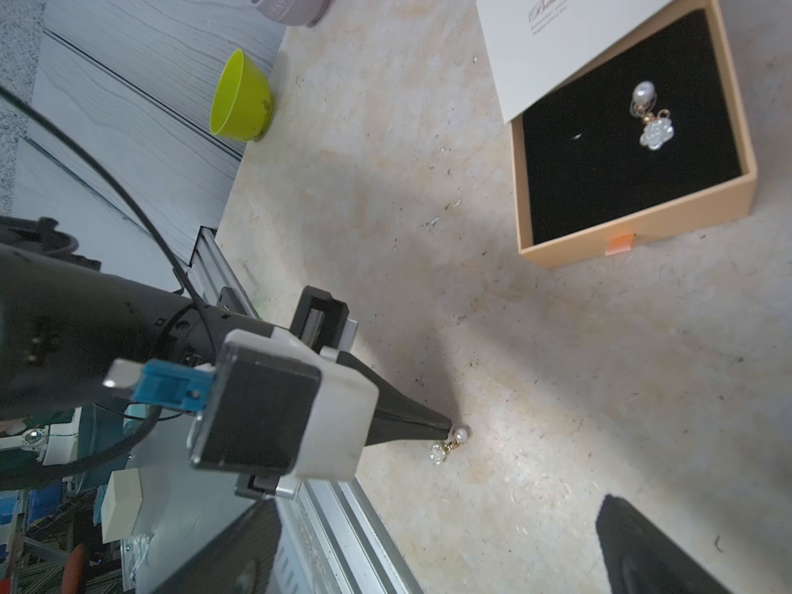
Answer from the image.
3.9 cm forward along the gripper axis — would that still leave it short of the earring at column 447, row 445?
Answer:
Yes.
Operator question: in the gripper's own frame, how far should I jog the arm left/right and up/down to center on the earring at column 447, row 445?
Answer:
Right by 0.3 cm; down by 7.7 cm.
